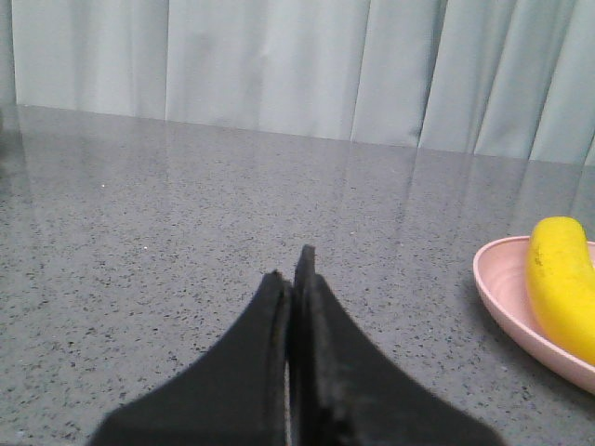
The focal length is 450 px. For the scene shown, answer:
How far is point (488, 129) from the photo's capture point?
2.550ft

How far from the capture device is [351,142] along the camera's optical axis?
30.37 inches

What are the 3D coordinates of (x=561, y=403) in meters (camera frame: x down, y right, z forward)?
(0.101, 0.132, 0.231)

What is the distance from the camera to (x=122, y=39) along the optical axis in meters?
0.75

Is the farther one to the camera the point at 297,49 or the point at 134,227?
the point at 297,49

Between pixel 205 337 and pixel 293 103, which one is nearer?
pixel 205 337

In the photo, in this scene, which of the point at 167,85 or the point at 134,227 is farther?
the point at 167,85

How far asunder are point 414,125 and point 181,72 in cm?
40.1

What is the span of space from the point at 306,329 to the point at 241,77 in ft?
2.33

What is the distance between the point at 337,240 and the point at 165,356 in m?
0.20

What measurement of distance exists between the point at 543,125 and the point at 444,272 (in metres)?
0.55

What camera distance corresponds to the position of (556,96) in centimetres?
75.4

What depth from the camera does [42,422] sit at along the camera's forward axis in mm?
192

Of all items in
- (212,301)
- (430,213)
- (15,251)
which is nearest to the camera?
(212,301)

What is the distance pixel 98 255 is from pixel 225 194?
0.549ft

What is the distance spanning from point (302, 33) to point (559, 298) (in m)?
0.60

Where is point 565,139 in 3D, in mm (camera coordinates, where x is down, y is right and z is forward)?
(-106, 452, 778)

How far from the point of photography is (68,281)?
29.6cm

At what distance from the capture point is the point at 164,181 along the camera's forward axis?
49.4cm

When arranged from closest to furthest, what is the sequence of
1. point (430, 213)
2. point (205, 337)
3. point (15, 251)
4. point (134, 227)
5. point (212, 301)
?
point (205, 337), point (212, 301), point (15, 251), point (134, 227), point (430, 213)

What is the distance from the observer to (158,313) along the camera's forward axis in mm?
272

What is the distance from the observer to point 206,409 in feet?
0.20

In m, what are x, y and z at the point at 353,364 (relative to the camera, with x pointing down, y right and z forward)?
(0.027, 0.009, 0.076)
